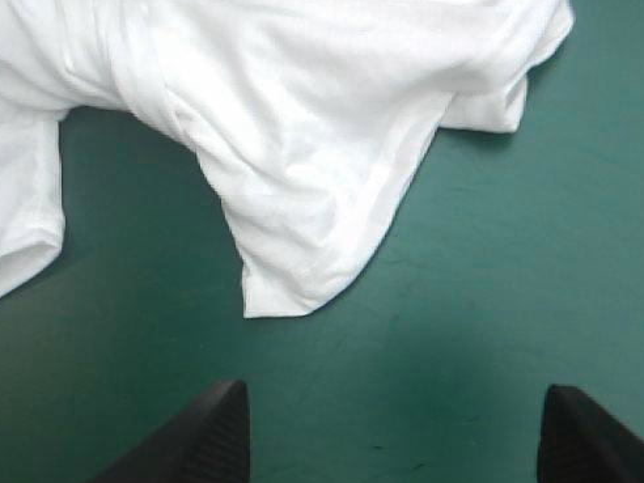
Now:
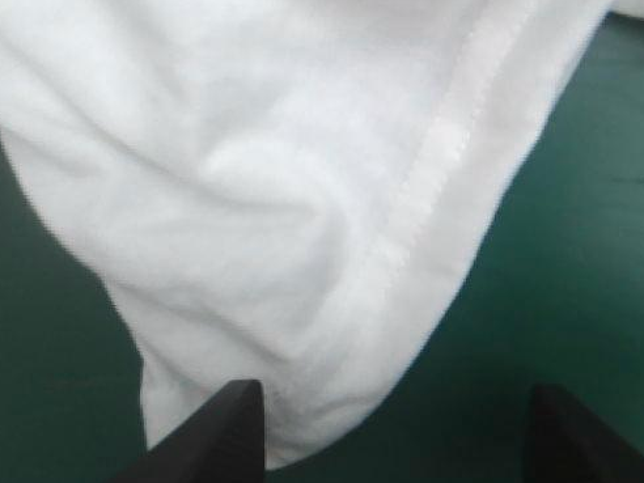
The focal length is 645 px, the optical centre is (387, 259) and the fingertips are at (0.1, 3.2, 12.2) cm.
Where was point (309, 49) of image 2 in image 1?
[326, 135]
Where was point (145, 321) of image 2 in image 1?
[250, 241]
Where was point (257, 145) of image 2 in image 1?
[305, 167]
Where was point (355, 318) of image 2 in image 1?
[343, 237]
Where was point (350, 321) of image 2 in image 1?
[341, 238]
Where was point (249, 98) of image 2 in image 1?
[304, 149]
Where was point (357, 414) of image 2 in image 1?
[343, 281]
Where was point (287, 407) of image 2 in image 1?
[314, 272]
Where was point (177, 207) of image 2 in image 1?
[270, 189]
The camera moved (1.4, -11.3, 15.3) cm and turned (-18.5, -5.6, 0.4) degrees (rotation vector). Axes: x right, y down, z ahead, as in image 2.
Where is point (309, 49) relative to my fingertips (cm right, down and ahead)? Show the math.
Same point in image 1: (326, 135)
Lens distortion: small
Without the rotation = (326, 135) rotated by (18.5, 5.6, -0.4) degrees = (384, -103)
Shift in y = -103 − 49 = -152 px
Pixels from centre = -103 − 259 = -362 px
Depth = (focal length × move down − pixels from centre × move ahead) / shift = (645 × (-11.3) − (-362) × 15.3) / (-152) = (-7288.5 − (-5538.6)) / (-152) = -1749.9 / (-152) = 11.5 cm
Right of the camera = (x − centre x) × depth / focal length = (309 − 387) × 11.5 / 645 = -1.4 cm
Down from the camera = (y − centre y) × depth / focal length = (49 − 259) × 11.5 / 645 = -3.7 cm
From the fingertips = (right, down, depth) − fingertips = (-1.4, -3.7, 11.5) − (0.1, 3.2, 12.2) = (-1.5, -6.9, -0.7) cm
Between the fingers? no
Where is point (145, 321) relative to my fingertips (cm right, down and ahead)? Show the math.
Same point in image 1: (250, 241)
Lens distortion: small
Without the rotation = (250, 241) rotated by (18.5, 5.6, -0.4) degrees = (308, 26)
Shift in y = 26 − 321 = -295 px
Pixels from centre = 26 − 259 = -233 px
Depth = (focal length × move down − pixels from centre × move ahead) / shift = (645 × (-11.3) − (-233) × 15.3) / (-295) = (-7288.5 − (-3564.9)) / (-295) = -3723.6 / (-295) = 12.6 cm
Right of the camera = (x − centre x) × depth / focal length = (145 − 387) × 12.6 / 645 = -4.7 cm
Down from the camera = (y − centre y) × depth / focal length = (321 − 259) × 12.6 / 645 = 1.2 cm
From the fingertips = (right, down, depth) − fingertips = (-4.7, 1.2, 12.6) − (0.1, 3.2, 12.2) = (-4.8, -2.0, 0.4) cm
Between the fingers? maybe
